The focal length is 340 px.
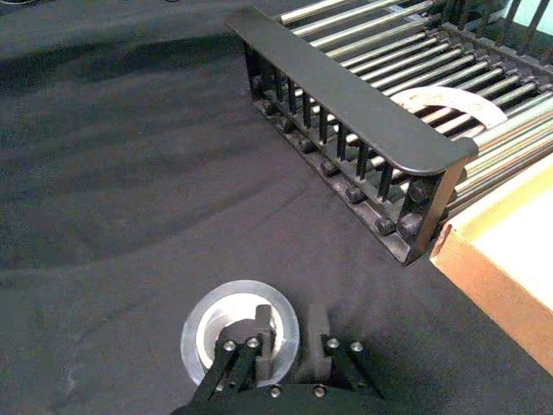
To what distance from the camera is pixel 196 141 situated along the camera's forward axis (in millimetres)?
310

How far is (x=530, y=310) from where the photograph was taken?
0.159 meters

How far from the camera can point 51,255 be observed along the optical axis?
245mm

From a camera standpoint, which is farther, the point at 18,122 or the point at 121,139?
the point at 18,122

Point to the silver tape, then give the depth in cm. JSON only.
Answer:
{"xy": [206, 334], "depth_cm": 17.6}

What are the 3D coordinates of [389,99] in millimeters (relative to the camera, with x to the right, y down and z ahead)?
(56, -57, 173)

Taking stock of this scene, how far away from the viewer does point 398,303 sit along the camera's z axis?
0.194m

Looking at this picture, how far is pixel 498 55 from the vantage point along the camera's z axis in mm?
323

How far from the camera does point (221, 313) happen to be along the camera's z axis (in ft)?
0.603

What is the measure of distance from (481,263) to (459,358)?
5.0cm

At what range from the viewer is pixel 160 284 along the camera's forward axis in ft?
0.721

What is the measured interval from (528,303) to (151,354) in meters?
0.196

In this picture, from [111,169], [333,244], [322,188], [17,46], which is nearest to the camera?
[333,244]

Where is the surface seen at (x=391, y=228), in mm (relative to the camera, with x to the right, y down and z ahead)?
(71, 10, 214)

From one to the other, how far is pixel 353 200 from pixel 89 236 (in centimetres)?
19.5

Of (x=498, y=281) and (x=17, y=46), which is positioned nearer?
(x=498, y=281)

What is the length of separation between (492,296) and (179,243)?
19.3cm

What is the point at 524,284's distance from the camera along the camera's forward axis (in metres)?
0.158
